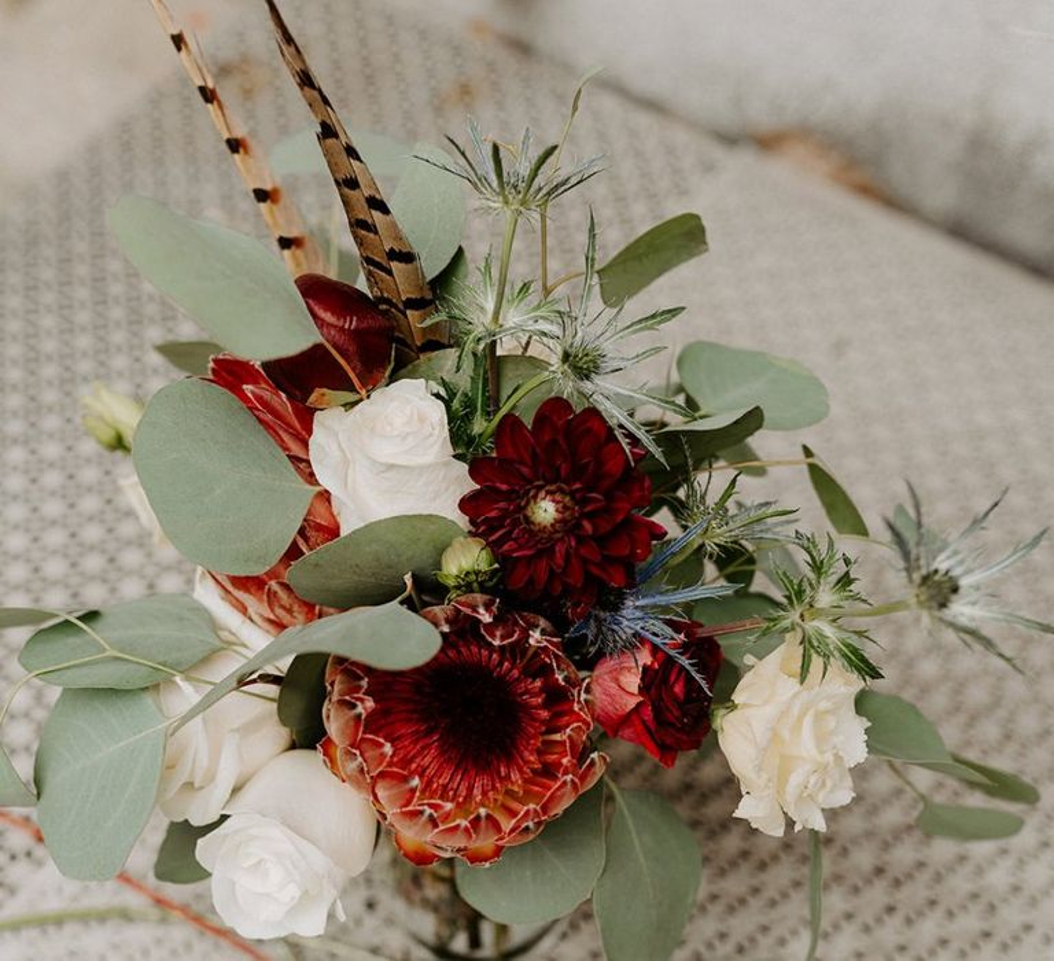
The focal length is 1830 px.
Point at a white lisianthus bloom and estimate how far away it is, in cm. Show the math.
Position in the image: (221, 725)
Edge pixels: (202, 824), (235, 612)
Size in the image = √((235 - 202)² + (824 - 612)²) = 215 px
Actual size ≈ 8.1 cm
Distance = focal length × actual size / size in the image = 1830 × 8.1 / 215 = 68.9 cm
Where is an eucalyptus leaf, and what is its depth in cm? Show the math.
Position in the image: (345, 640)
Edge pixels: (180, 717), (430, 623)
Size in the image = √((430 - 180)² + (717 - 623)²) = 267 px
Actual size ≈ 8.6 cm
Distance = focal length × actual size / size in the image = 1830 × 8.6 / 267 = 58.9 cm
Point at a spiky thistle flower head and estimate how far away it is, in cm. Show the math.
Position in the image: (600, 353)
Edge pixels: (589, 216), (660, 460)
Size in the image = √((660 - 589)² + (460 - 216)²) = 254 px
Actual size ≈ 8.8 cm
Distance = focal length × actual size / size in the image = 1830 × 8.8 / 254 = 63.4 cm
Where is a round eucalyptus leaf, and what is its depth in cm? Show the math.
Position in the image: (217, 279)
Edge pixels: (113, 207), (310, 345)
Size in the image = √((310 - 113)² + (345 - 207)²) = 241 px
Actual size ≈ 8.1 cm
Distance = focal length × actual size / size in the image = 1830 × 8.1 / 241 = 61.5 cm
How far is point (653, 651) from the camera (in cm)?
63.6
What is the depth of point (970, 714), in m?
0.939
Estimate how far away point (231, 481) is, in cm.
66.1
